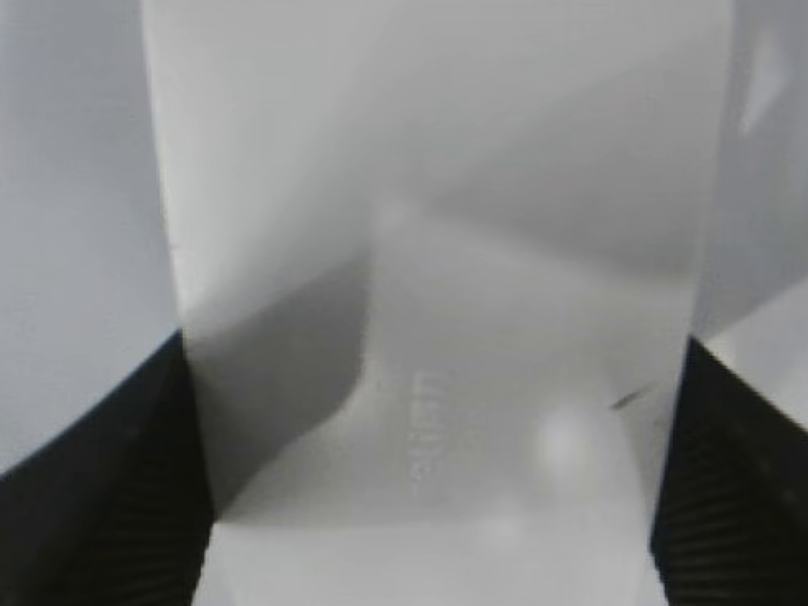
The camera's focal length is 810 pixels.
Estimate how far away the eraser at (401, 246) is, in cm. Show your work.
Actual size ≈ 6.4 cm
Opposite edges: (170, 246), (696, 246)
Size in pixels = 696 - 170 = 526 px
Distance = focal length × actual size / size in pixels = 810 × 6.4 / 526 = 9.9 cm
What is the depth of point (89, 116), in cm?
11.4
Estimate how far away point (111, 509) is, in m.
0.076
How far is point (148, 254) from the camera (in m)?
0.126
